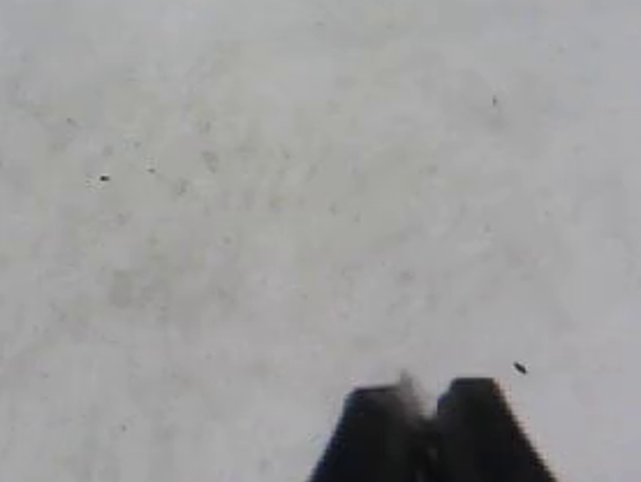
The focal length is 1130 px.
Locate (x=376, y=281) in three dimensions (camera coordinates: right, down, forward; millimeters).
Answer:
(16, 12, 338)

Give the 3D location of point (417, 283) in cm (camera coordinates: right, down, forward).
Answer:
(2.8, 1.2, 33.1)

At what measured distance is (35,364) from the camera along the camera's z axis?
1.251 ft

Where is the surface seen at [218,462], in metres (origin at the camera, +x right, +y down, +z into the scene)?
(-0.029, 0.062, 0.336)

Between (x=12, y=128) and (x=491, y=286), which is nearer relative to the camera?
(x=491, y=286)

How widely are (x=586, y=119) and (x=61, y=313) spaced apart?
0.183m

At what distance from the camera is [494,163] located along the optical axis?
33.6 cm

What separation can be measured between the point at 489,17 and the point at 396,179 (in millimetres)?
62

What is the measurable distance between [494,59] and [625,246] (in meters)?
0.080

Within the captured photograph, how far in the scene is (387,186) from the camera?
350 mm

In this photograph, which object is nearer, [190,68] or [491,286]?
[491,286]

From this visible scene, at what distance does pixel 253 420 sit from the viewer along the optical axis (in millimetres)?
337

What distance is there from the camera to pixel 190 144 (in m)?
0.394

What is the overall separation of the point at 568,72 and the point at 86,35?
0.198 metres

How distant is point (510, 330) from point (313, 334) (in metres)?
0.061

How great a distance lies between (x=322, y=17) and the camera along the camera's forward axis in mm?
392

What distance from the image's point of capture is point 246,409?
34.0cm

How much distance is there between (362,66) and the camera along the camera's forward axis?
0.375 m

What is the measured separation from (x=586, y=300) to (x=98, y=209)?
0.178m

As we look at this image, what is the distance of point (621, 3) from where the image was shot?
33.9cm
